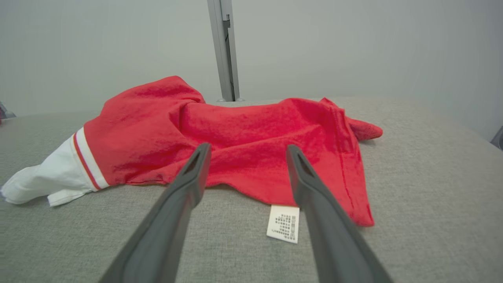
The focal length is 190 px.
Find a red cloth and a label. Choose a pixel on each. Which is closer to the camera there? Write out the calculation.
Red cloth: at (156, 121), depth ≈ 22.0 cm
Label: at (283, 217), depth ≈ 16.7 cm
Comparison: 16.7 < 22.0
Closer: label
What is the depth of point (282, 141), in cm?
21.8
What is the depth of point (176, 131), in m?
0.215
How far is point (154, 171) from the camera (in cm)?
20.2
